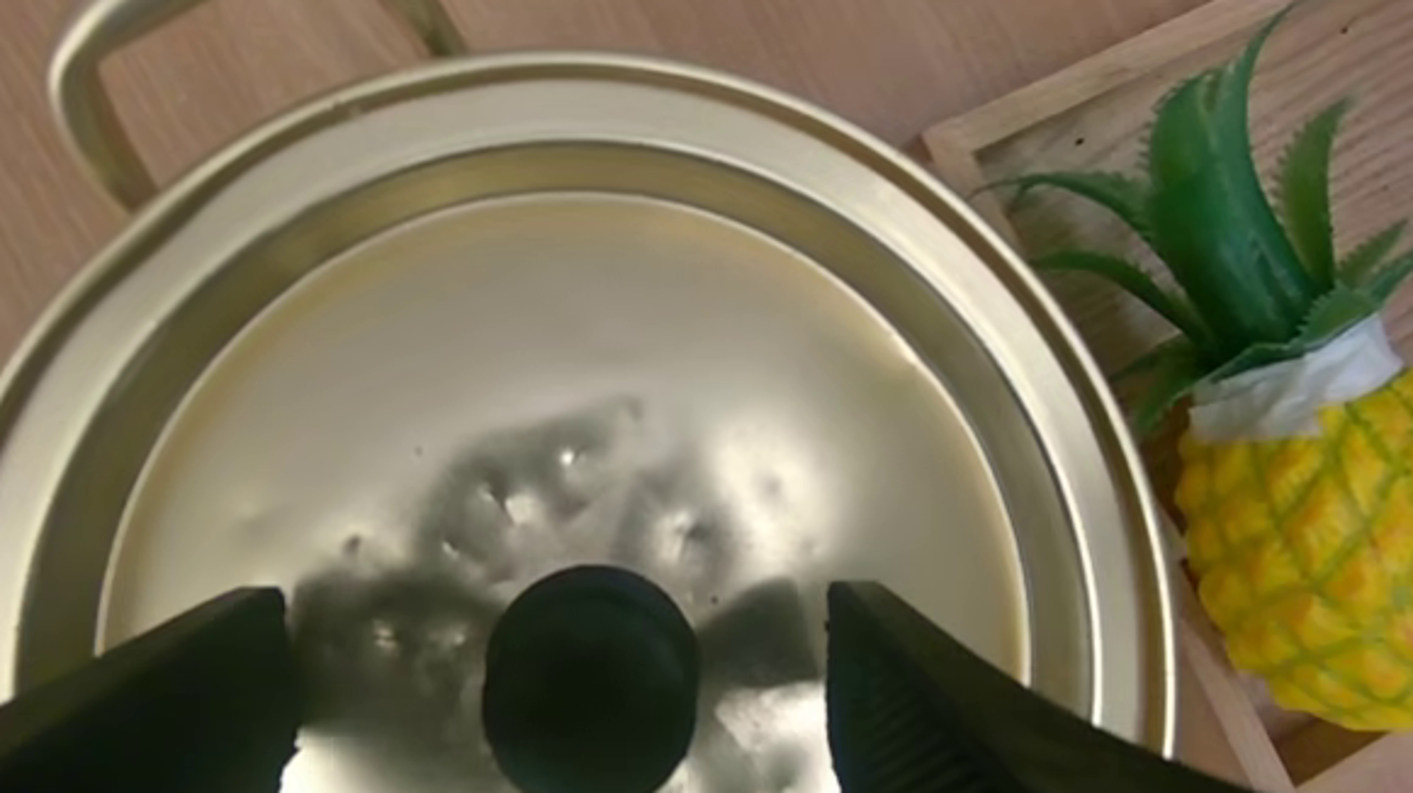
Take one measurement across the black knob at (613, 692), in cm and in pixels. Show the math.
True size ≈ 2.4 cm
Opposite edges: (485, 683), (698, 699)
Size in pixels = √((698 − 485)² + (699 − 683)²) = 214 px
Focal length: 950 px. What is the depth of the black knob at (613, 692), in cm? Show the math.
Depth = focal length × true size ÷ size in pixels = 950 × 2.4 ÷ 214 = 10.7 cm
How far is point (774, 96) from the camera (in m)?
0.135
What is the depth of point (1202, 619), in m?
0.191
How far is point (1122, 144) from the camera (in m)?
0.215
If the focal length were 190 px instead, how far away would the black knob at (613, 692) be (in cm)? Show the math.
Depth = focal length × true size ÷ size in pixels = 190 × 2.4 ÷ 214 = 2.1 cm
